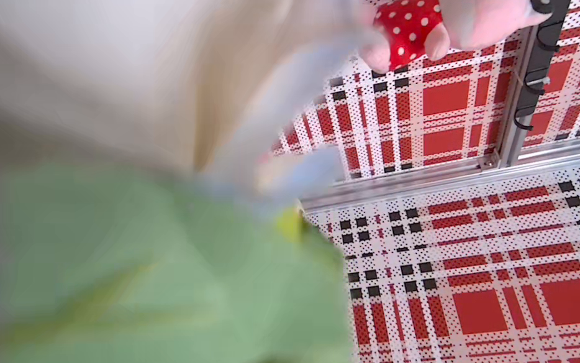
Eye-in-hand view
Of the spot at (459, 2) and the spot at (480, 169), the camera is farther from the spot at (480, 169).
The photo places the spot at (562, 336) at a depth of 29.8 in.
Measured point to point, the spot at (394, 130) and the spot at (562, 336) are 16.5 in apart.
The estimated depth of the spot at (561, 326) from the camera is 30.1 in.
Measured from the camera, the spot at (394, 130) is 31.7 in away.
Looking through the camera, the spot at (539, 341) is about 30.0 in away.
